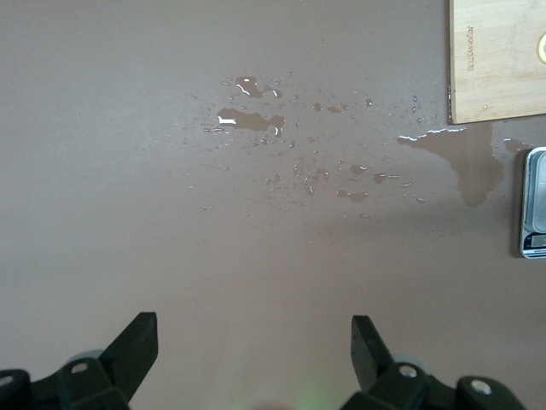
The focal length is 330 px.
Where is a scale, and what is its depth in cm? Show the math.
Location: (533, 218)
Opposite edges: (533, 149), (533, 258)
Size in pixels = 258 - 149 = 109 px
Real size ≈ 19.9 cm
Distance from the camera = focal length · real size / size in pixels = 330 · 19.9 / 109 = 60.2 cm
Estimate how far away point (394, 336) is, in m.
0.659
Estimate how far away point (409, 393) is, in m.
0.096
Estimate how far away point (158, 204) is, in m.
0.609
